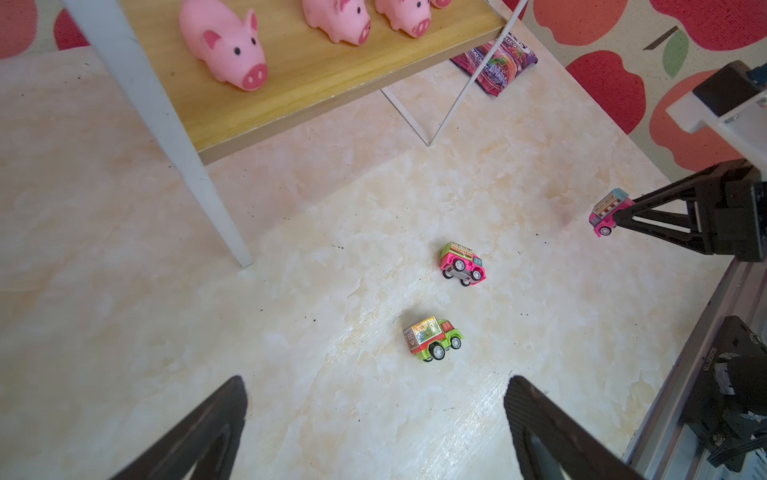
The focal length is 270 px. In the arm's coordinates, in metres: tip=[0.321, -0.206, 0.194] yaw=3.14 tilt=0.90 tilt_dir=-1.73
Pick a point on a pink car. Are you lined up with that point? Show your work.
Pink car: at (616, 201)
Spot straight below the gripper: (338, 373)
Error right in the image ≈ 0.314 m
Error up in the image ≈ 0.168 m
Image right, in the arm's axes = (cos(yaw), sin(yaw)) = (cos(3.14), sin(3.14)) = (-1.000, 0.002)
Image up, in the arm's axes = (-sin(yaw), cos(yaw)) = (-0.002, -1.000)
Move = error right · image right + error up · image up = 0.314 · (-1.000, 0.002) + 0.168 · (-0.002, -1.000) = (-0.314, -0.167) m
Target = tip + move = (0.321, -0.206) + (-0.314, -0.167) = (0.007, -0.373) m
Distance to move = √((-0.314)² + (-0.167)²) = 0.356 m
Lined up (within 0.02 m)? 0.356 ≥ 0.02, so no
